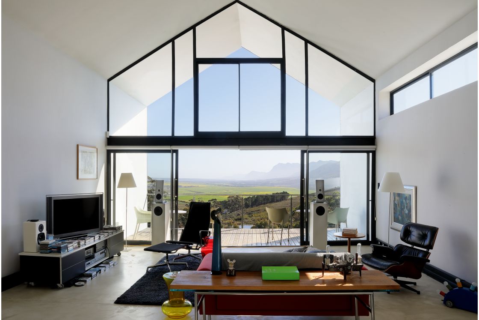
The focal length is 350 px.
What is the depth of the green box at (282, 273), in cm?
297.7
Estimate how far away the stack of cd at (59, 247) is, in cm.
451.6
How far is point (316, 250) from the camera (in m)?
4.000
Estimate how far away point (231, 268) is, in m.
3.100
